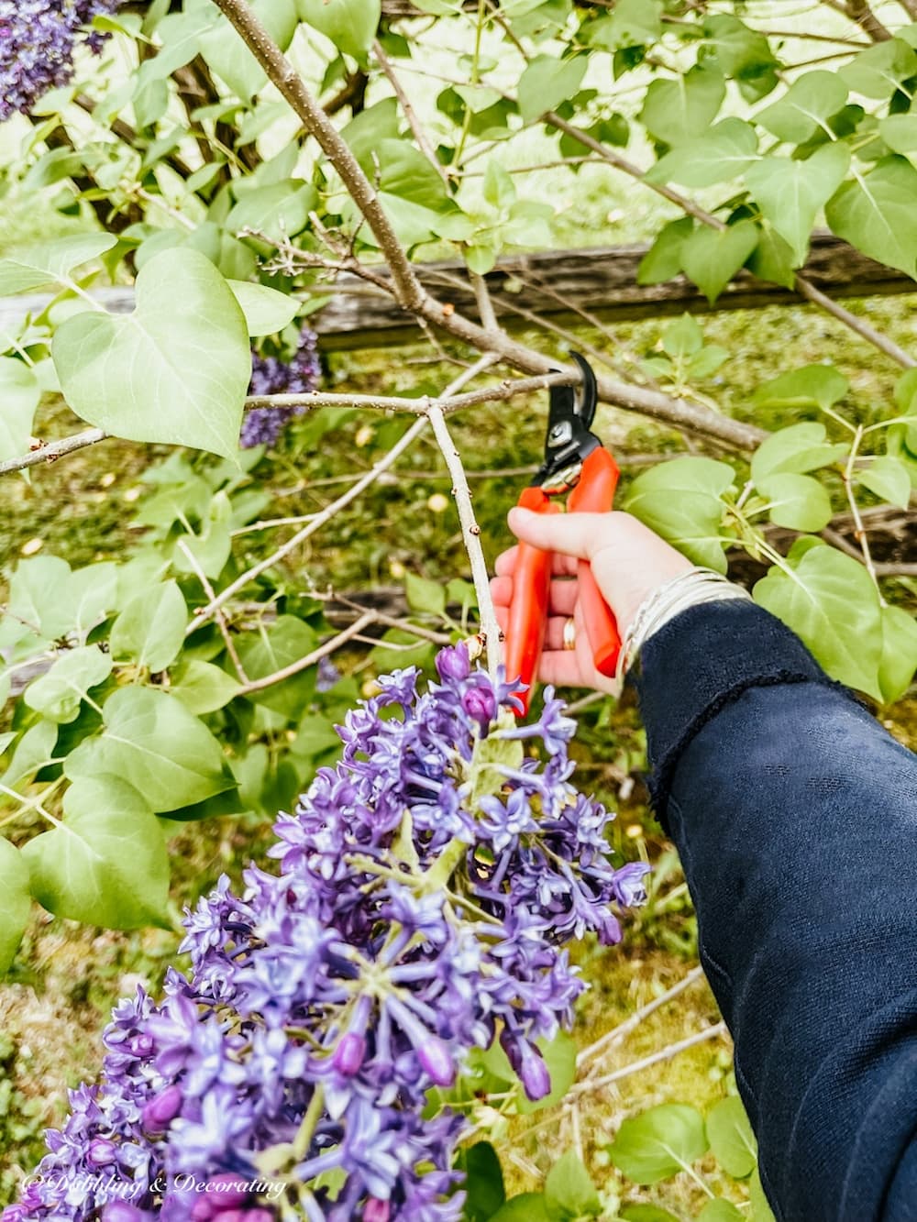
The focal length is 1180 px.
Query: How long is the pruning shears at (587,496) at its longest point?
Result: Roughly 0.213 meters
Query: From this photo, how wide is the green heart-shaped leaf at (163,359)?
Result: Roughly 0.081 meters
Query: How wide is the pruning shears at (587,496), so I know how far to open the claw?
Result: Roughly 0.054 meters
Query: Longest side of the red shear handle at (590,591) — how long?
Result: Roughly 0.133 meters
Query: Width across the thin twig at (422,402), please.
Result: Roughly 0.007 meters
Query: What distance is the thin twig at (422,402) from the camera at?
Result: Roughly 0.561 meters
